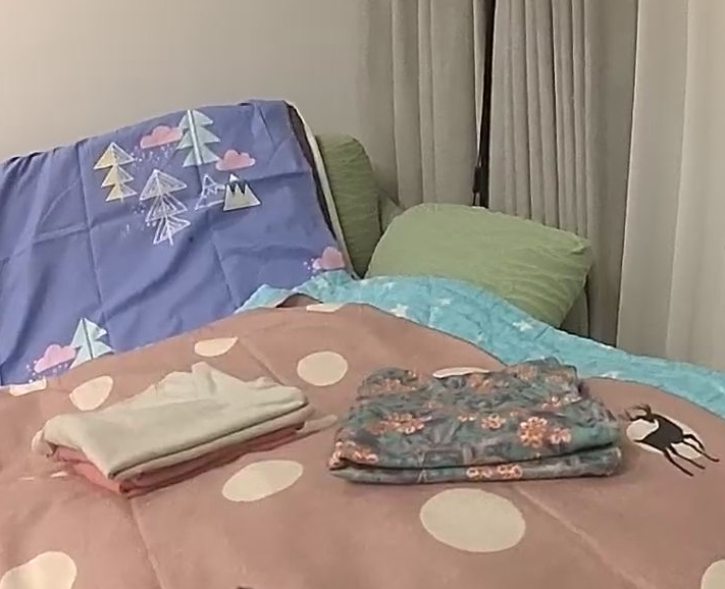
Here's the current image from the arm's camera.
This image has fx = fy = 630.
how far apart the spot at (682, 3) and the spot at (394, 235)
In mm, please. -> Best guess: 784 mm.
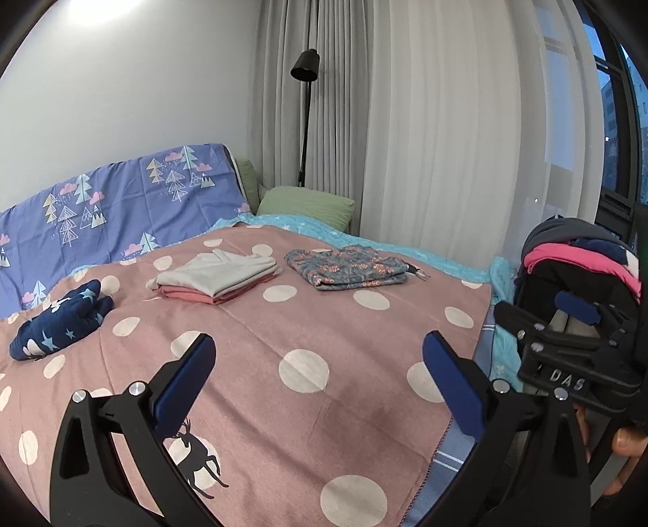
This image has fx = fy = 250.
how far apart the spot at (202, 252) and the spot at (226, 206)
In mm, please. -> Best guess: 539 mm.
